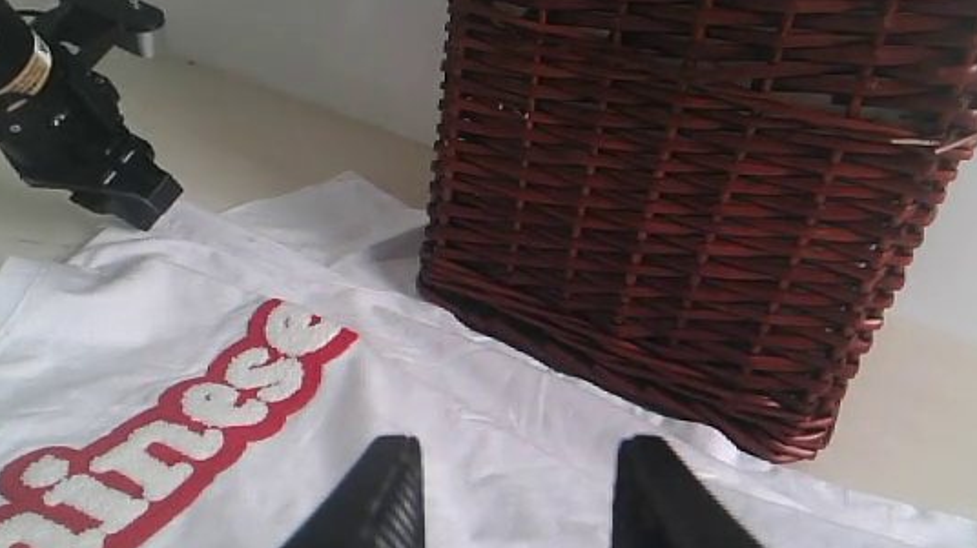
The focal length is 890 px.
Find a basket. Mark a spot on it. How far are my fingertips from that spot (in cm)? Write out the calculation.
Where the fingertips would meet: at (511, 487), depth ≈ 12.0 cm
Basket: at (728, 62), depth ≈ 42.6 cm
Ahead = object depth − fingertip depth = 42.6 − 12.0 = 30.6 cm
Right of the fingertips ≈ 10.1 cm
Down from the fingertips ≈ -12.0 cm
Straight-line distance = √(ahead² + right² + down²) = √(30.6² + 10.1² + (-12.0)²) = 34.4 cm
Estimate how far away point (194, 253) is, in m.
0.580
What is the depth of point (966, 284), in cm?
61.7
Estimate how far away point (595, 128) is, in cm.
47.8
